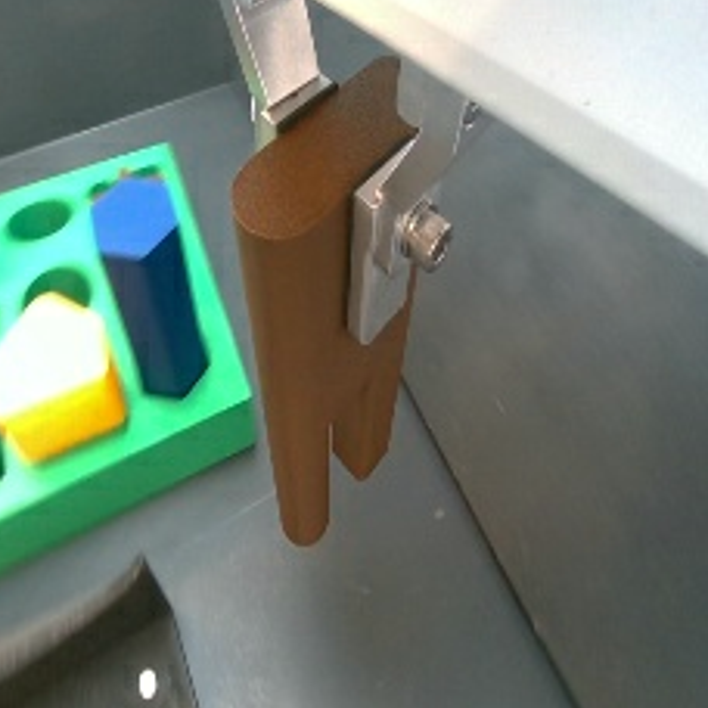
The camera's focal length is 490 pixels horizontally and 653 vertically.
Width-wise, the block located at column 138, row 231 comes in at 4 centimetres.
